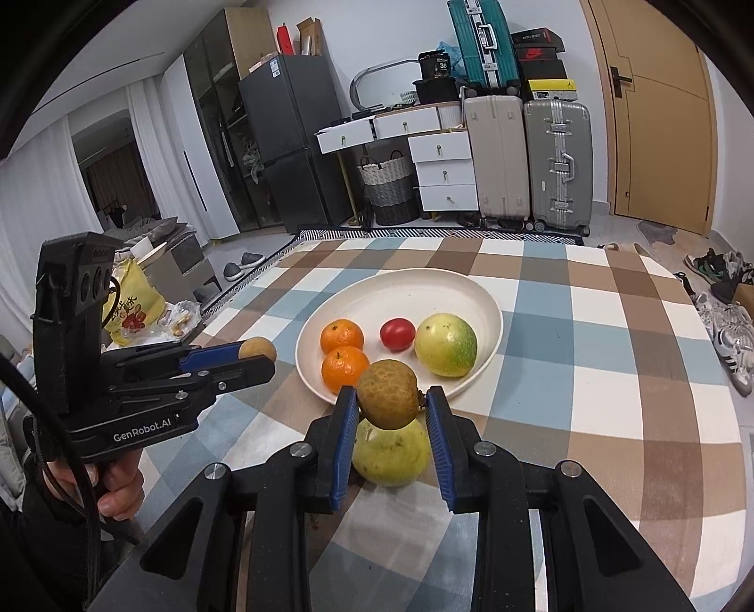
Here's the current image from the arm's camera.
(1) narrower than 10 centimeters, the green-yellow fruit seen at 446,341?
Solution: yes
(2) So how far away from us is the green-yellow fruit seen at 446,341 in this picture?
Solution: Maybe 20.8 centimeters.
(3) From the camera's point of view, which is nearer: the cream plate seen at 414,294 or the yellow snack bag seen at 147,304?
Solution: The cream plate is the nearer one.
